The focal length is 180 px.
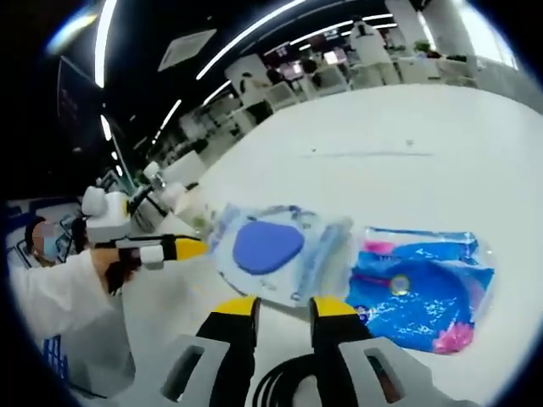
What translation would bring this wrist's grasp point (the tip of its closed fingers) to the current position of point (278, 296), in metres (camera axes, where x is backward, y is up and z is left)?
(-0.030, -0.025, 0.013)

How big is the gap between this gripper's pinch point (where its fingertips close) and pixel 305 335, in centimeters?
5.8

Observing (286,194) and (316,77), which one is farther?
(316,77)

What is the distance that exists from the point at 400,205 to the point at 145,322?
0.479 meters

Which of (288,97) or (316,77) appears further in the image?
(288,97)

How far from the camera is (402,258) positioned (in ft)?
0.374

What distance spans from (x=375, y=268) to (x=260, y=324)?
4.94 inches

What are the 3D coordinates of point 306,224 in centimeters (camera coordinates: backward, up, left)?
(-21.1, -1.5, -3.1)

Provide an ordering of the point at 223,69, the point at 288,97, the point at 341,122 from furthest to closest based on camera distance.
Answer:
1. the point at 223,69
2. the point at 288,97
3. the point at 341,122

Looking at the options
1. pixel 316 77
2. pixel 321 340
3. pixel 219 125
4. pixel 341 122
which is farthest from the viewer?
pixel 219 125

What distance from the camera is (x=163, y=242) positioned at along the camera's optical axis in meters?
0.193

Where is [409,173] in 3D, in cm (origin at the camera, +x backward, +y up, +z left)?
(-19.9, 5.3, -17.9)

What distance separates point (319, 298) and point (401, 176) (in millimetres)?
204

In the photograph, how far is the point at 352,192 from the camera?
230mm

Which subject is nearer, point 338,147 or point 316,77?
point 338,147

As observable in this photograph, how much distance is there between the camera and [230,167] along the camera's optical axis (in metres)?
0.566

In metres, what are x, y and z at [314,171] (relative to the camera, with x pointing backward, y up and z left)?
(-0.310, 0.071, -0.060)

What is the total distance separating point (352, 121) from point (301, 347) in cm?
47.6

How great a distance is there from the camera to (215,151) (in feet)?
13.486

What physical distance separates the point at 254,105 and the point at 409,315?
10.868 ft

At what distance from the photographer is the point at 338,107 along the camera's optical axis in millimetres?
538

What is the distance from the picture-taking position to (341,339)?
0.200 feet

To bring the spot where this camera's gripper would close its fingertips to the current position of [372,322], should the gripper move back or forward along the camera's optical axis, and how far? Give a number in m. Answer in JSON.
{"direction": "back", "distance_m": 0.018}

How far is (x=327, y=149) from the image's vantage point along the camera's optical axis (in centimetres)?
34.6

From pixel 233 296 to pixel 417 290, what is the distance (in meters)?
0.200

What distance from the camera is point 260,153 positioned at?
51.6 cm

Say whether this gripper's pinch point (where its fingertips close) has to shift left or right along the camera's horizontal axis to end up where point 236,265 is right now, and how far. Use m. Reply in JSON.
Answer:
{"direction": "left", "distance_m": 0.070}
